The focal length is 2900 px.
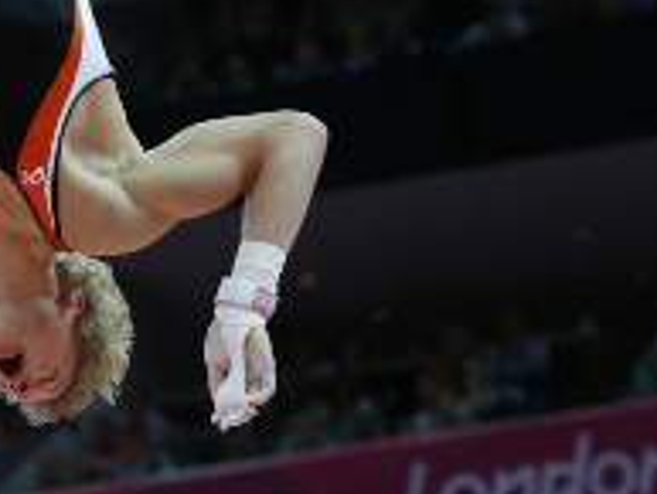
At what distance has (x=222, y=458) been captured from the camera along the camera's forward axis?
20.1m

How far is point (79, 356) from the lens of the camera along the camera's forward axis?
7890mm

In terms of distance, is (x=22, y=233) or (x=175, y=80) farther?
(x=175, y=80)

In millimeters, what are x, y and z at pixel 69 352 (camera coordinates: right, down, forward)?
(-697, 285, 7790)

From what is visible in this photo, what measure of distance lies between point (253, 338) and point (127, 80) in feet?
43.1

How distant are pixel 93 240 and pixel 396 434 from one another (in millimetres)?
12477

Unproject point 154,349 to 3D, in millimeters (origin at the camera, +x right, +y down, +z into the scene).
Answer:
(-1355, 798, 22614)

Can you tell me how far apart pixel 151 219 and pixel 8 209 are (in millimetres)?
413

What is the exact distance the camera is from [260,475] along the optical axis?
787 inches

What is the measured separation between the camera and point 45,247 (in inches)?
304

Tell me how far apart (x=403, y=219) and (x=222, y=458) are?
3096 mm

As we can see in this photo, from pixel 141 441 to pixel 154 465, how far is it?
1.04ft

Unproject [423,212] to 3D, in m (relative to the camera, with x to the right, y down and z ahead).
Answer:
(0.72, -0.26, 22.19)

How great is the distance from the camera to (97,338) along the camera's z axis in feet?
25.8

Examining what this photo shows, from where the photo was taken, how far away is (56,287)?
778 centimetres

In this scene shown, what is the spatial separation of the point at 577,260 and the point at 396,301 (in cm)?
162

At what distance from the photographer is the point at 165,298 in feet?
74.9

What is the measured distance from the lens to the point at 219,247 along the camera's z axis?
72.8 ft

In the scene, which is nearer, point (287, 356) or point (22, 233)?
point (22, 233)

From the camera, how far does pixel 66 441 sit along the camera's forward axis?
2064cm
